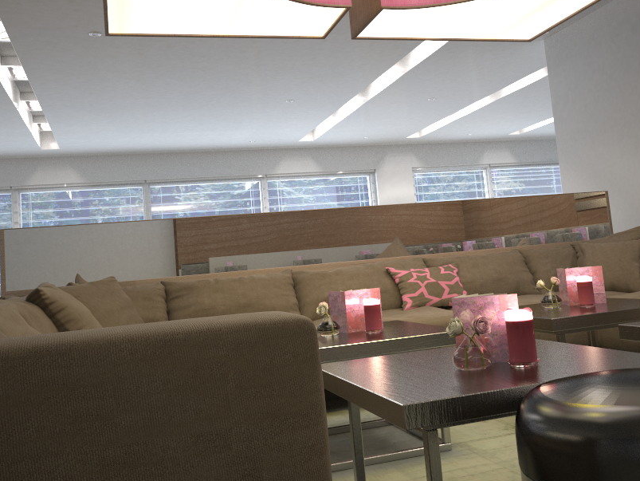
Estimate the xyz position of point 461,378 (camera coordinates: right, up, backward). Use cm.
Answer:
(30, -29, -153)

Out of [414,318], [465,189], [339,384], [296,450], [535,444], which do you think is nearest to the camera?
[296,450]

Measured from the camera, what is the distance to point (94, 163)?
1006 cm

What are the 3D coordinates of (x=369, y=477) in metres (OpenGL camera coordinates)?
(0.16, -0.75, -2.30)

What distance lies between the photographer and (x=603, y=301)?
3.01 m

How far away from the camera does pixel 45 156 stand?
388 inches

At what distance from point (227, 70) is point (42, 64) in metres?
1.55

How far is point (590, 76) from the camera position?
18.3 feet

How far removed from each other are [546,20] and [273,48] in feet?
8.61

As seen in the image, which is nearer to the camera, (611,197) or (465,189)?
(611,197)

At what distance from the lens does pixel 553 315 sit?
8.80 ft

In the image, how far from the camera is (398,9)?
11.2 ft

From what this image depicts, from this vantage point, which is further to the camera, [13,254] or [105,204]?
[105,204]

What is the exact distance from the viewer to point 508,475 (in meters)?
2.18

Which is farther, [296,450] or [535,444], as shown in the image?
[535,444]

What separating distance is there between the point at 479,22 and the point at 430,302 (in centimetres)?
154

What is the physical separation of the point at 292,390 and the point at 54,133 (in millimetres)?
8316

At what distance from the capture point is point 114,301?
3349mm

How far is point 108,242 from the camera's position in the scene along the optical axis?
12.6 ft

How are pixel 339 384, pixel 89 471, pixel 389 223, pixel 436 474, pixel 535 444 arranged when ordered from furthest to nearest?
pixel 389 223, pixel 339 384, pixel 436 474, pixel 535 444, pixel 89 471

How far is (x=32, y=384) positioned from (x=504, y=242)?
13.2ft

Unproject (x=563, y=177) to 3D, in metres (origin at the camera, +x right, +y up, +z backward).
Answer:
(2.12, 0.55, -6.04)

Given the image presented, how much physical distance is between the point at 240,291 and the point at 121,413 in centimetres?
293
